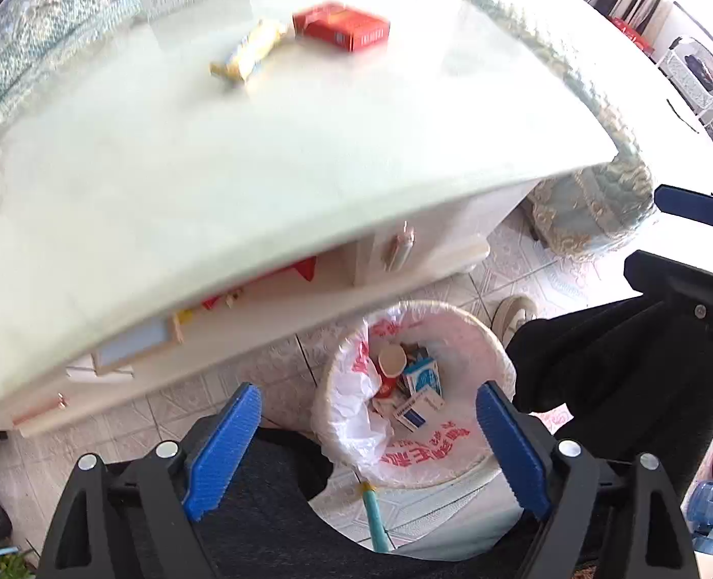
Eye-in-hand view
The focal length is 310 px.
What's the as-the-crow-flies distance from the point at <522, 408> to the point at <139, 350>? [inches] 25.4 inches
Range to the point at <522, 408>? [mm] 462 millimeters
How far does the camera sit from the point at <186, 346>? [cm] 51.6 centimeters
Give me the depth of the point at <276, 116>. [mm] 216 millimeters
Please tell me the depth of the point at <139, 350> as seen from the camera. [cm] 39.8 centimeters
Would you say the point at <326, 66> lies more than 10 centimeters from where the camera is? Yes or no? Yes
